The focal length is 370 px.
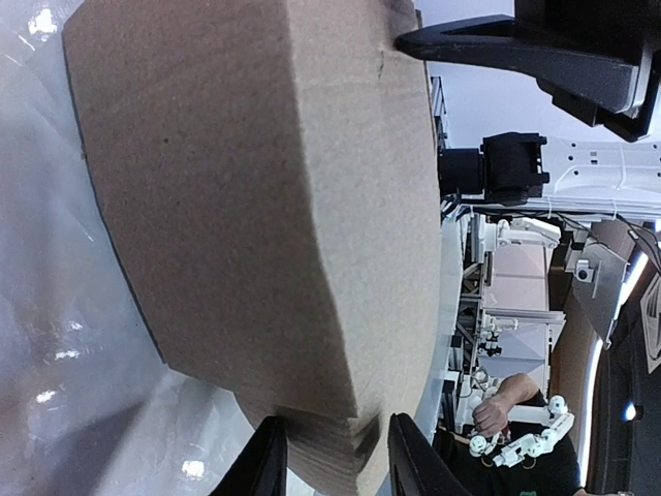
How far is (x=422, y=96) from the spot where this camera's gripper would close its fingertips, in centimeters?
11.5

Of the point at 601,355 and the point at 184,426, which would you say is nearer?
the point at 184,426

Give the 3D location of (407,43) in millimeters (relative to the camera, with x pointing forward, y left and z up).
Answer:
(95, -22, 61)

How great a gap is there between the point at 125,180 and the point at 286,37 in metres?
0.048

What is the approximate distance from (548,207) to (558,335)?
3240 millimetres

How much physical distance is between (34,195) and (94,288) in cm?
2.9

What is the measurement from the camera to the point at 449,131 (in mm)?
672

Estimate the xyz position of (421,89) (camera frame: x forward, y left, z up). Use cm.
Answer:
(12.3, -3.3, 5.8)

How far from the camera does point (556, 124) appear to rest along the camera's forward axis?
573mm

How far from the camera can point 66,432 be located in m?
0.068

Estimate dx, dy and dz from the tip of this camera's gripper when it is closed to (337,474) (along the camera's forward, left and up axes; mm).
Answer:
(1, 0, -17)

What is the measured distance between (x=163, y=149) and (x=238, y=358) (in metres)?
0.050

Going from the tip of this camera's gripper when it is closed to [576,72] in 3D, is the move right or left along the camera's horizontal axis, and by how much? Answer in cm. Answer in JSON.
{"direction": "right", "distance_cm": 7.4}

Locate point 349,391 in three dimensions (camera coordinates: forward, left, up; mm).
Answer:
(75, -4, -31)

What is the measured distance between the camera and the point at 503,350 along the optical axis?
10.802 feet

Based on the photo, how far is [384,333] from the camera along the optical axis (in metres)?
0.094

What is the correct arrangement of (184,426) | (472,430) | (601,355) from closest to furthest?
(184,426) → (472,430) → (601,355)

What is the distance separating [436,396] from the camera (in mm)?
656

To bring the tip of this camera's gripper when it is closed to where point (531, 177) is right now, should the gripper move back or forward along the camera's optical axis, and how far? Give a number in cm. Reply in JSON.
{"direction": "forward", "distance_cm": 28.2}

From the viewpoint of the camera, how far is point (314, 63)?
5.5cm

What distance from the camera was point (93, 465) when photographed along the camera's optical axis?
7.4cm

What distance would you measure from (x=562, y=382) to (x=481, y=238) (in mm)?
3400

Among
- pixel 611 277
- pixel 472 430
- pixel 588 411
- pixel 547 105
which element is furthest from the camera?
pixel 588 411

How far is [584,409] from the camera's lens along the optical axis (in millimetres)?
3173

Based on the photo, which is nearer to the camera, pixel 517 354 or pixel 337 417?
pixel 337 417

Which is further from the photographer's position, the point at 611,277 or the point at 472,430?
the point at 472,430

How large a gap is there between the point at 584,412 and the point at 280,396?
458.9cm
